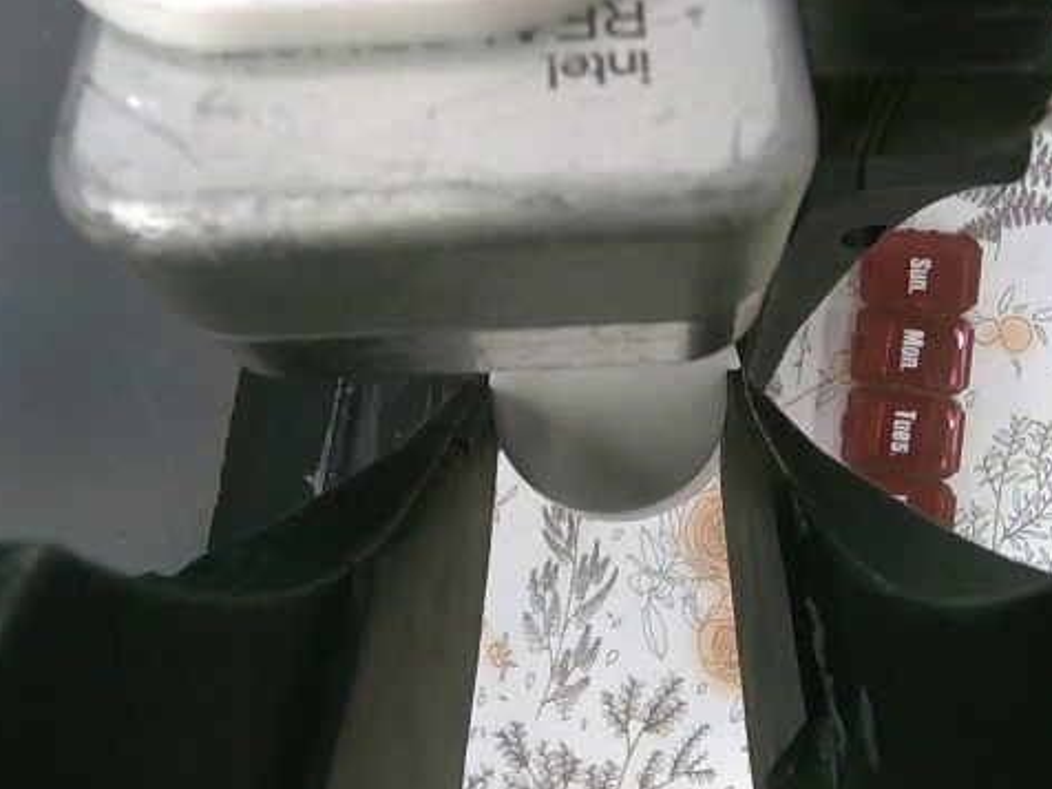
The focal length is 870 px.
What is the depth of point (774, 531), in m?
0.09
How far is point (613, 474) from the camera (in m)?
0.14
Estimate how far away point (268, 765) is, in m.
0.05
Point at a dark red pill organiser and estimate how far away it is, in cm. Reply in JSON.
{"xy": [918, 279], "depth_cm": 30.2}
